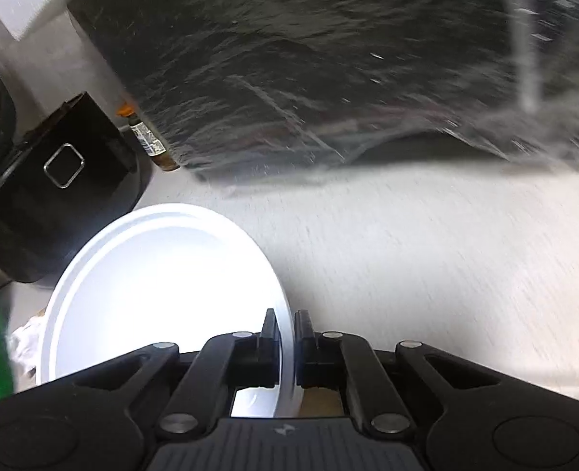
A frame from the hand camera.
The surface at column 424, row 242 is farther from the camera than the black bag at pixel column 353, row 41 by thirty-nine millimetres.
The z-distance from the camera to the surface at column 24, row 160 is three hundred twenty millimetres.
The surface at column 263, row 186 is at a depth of three hundred sixty-five millimetres.
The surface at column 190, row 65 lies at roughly two hundred sixty-eight millimetres from the camera.
